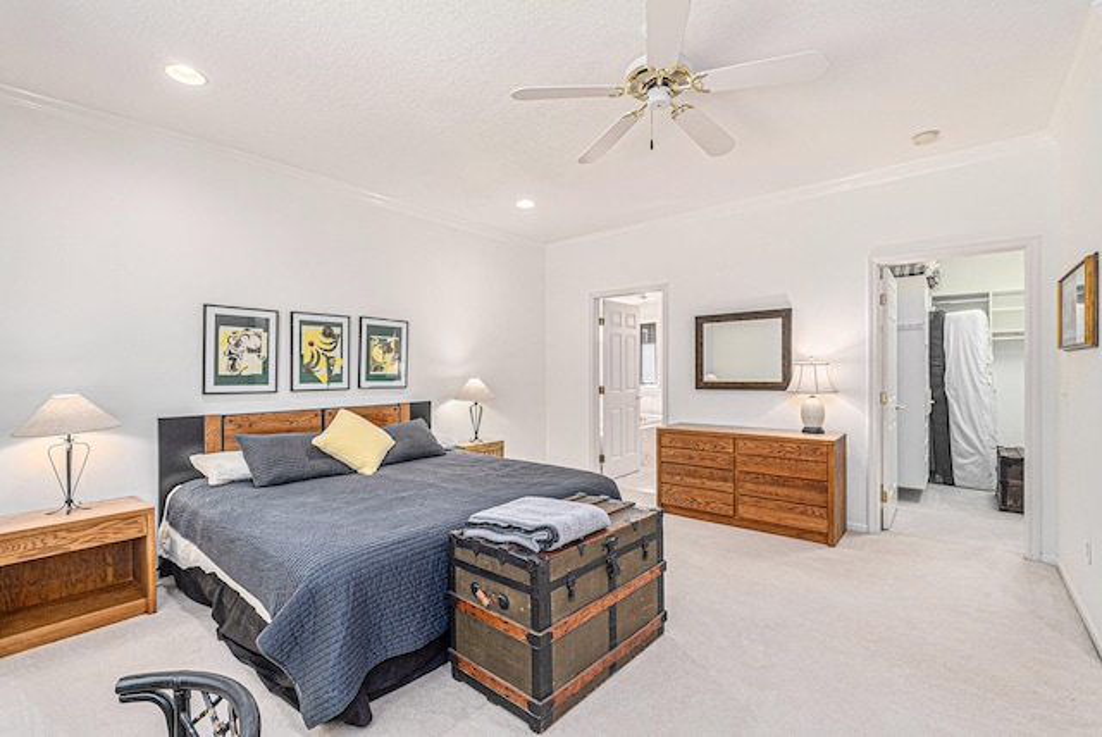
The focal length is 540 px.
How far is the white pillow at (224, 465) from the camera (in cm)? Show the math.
Edges: (196, 470), (247, 465)
True span: about 31.2 cm
Apparent span = sqrt((247 - 196)^2 + (470 - 465)^2) = 51 px
Distance from the camera = focal length * true span / apparent span = 540 * 31.2 / 51 = 330.4 cm
